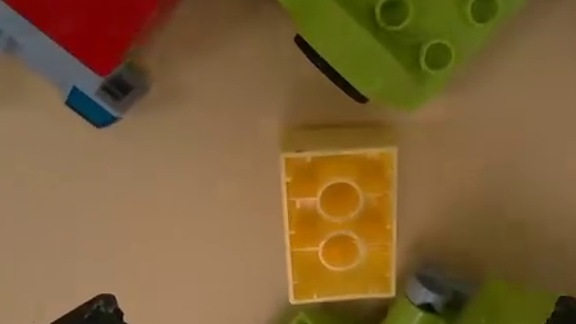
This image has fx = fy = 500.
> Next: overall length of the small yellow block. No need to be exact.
52 mm
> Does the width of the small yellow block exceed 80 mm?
no
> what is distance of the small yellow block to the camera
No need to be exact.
147 mm
